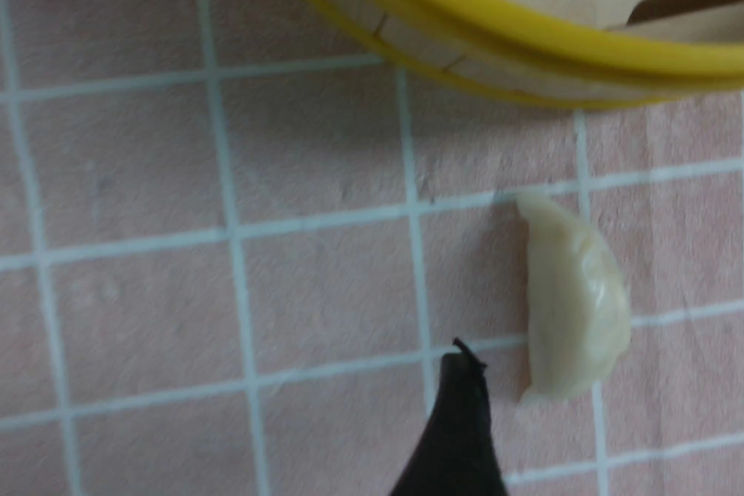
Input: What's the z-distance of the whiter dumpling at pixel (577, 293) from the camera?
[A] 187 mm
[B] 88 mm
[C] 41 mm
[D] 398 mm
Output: [A]
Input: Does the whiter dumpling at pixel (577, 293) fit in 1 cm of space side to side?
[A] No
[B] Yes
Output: [A]
